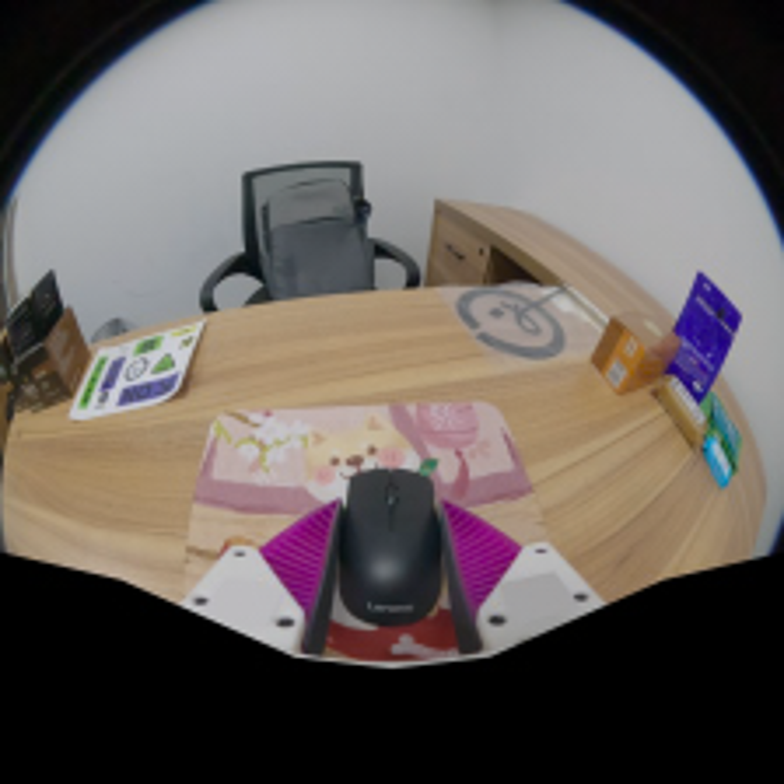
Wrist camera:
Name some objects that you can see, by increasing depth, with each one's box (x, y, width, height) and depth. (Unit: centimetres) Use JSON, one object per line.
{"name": "pink cartoon mouse pad", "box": [186, 402, 360, 260], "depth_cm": 20.4}
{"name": "brown cardboard box", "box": [592, 312, 87, 80], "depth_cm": 26.6}
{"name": "black office chair", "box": [200, 161, 220, 151], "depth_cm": 78.8}
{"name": "gray backpack", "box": [259, 178, 115, 123], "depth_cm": 79.8}
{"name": "wooden drawer cabinet", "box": [427, 214, 63, 73], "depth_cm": 96.6}

